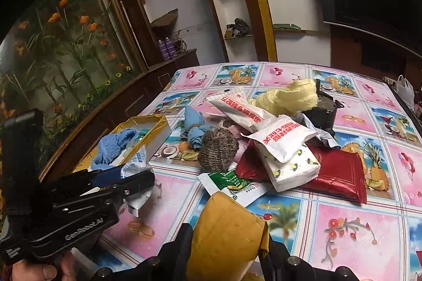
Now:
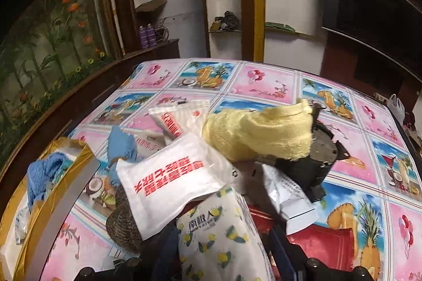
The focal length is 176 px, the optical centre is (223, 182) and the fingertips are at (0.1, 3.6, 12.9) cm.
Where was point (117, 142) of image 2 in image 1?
[192, 115]
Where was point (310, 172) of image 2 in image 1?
[321, 117]
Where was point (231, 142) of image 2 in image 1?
[273, 107]
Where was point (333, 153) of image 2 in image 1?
[333, 106]
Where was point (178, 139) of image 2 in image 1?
[240, 106]
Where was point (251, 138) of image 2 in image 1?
[284, 101]
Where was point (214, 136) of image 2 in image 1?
[260, 105]
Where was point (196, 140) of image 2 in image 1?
[251, 106]
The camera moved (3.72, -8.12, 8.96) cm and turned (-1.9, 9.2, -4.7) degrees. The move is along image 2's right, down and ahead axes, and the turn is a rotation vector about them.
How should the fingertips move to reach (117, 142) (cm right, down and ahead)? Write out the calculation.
Same point in image 1: (192, 115)
Lens distortion: too large to triangulate
Depth: about 17.6 cm
Right of the camera: about -12.4 cm
Down from the camera: about -4.7 cm
From the fingertips = (right, down, depth) - fingertips = (-12.4, -4.7, 17.6) - (0.1, 3.6, 12.9) = (-12.5, -8.3, 4.7) cm
Between the fingers? no
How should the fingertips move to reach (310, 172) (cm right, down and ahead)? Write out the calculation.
Same point in image 1: (321, 117)
Lens distortion: too large to triangulate
Depth: about 14.0 cm
Right of the camera: about 7.5 cm
Down from the camera: about -0.9 cm
From the fingertips = (right, down, depth) - fingertips = (7.5, -0.9, 14.0) - (0.1, 3.6, 12.9) = (7.4, -4.5, 1.1) cm
Between the fingers? no
